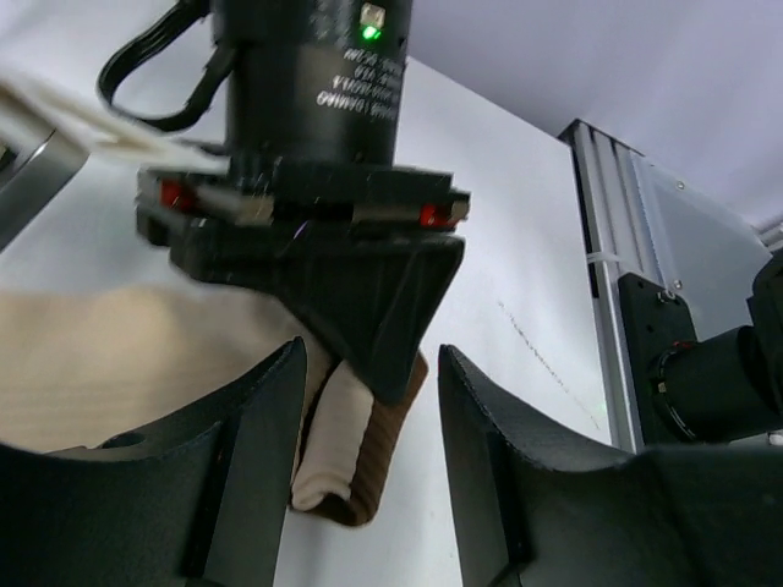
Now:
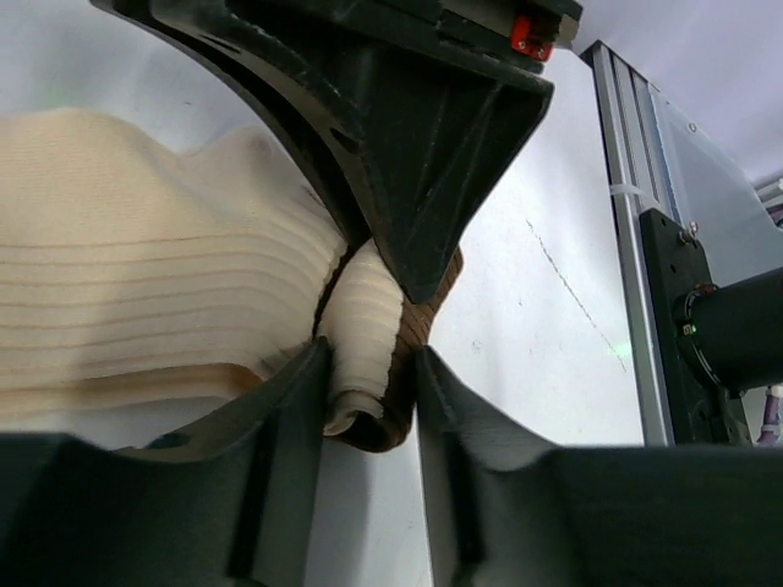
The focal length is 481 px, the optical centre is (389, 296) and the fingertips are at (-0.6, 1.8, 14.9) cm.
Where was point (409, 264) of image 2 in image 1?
[374, 376]
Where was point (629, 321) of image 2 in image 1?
[605, 383]
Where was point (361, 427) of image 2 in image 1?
[330, 505]
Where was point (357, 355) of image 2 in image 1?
[327, 446]
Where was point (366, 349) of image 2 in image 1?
[336, 442]
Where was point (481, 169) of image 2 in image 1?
[424, 298]
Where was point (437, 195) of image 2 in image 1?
[388, 324]
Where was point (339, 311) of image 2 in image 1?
[319, 415]
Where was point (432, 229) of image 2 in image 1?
[390, 347]
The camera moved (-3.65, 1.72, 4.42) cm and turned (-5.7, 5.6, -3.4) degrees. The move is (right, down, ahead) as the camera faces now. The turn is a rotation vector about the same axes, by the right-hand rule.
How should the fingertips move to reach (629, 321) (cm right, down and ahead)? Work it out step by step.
Match in image 1: (605, 383)
Lens distortion: small
Corrected for the turn = (605, 383) rotated by (5.7, -5.6, 3.4) degrees = (544, 343)
Shift in x = 544 − 629 = -85 px
Pixels from centre = 544 − 389 = 155 px
Depth = (focal length × move right − pixels from centre × move ahead) / shift = (481 × (-3.65) − 155 × 4.42) / (-85) = (-1755.65 − 685.1) / (-85) = -2440.75 / (-85) = 28.7 cm
Right of the camera ≈ 14.5 cm
Down from the camera ≈ 1.5 cm
Offset = (right, down, depth) − fingertips = (14.5, 1.5, 28.7) − (-0.6, 1.8, 14.9) = (15.1, -0.3, 13.8) cm
Between the fingers? no
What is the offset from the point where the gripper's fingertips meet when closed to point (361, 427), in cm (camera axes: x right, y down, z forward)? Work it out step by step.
Match in image 1: (330, 505)
Lens distortion: small
Corrected for the turn = (330, 505) rotated by (5.7, -5.6, 3.4) degrees = (274, 448)
Shift in x = 274 − 361 = -87 px
Pixels from centre = 274 − 389 = -115 px
Depth = (focal length × move right − pixels from centre × move ahead) / shift = (481 × (-3.65) − (-115) × 4.42) / (-87) = (-1755.65 − (-508.3)) / (-87) = -1247.35 / (-87) = 14.3 cm
Right of the camera = (x − centre x) × depth / focal length = (361 − 389) × 14.3 / 481 = -0.8 cm
Down from the camera = (y − centre y) × depth / focal length = (427 − 296) × 14.3 / 481 = 3.9 cm
Offset = (right, down, depth) − fingertips = (-0.8, 3.9, 14.3) − (-0.6, 1.8, 14.9) = (-0.2, 2.1, -0.6) cm
Between the fingers? yes
